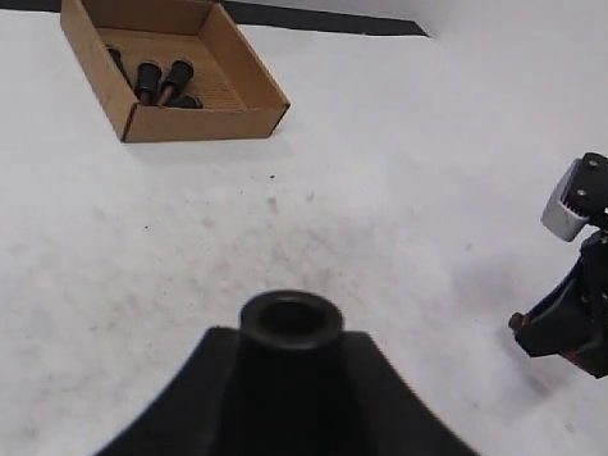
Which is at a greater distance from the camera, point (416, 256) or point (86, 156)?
point (416, 256)

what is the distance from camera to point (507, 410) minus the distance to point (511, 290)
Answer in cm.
-11.0

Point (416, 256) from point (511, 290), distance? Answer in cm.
10.1

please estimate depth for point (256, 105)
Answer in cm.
58.4

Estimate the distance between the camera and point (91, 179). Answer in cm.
43.8

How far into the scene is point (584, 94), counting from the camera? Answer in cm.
80.0

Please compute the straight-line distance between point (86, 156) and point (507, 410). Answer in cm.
35.8

